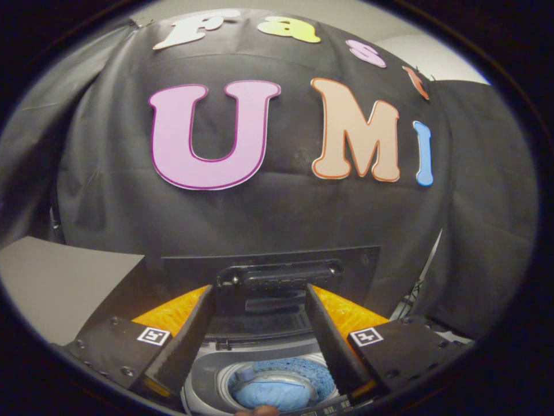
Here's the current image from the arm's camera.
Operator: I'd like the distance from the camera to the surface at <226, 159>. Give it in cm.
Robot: 40.1
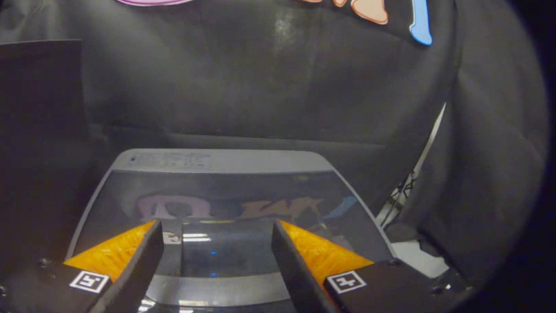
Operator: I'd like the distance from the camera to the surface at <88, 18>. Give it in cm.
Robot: 19.4
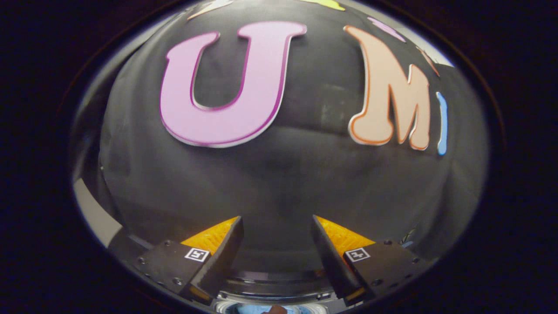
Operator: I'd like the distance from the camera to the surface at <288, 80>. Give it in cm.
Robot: 20.9
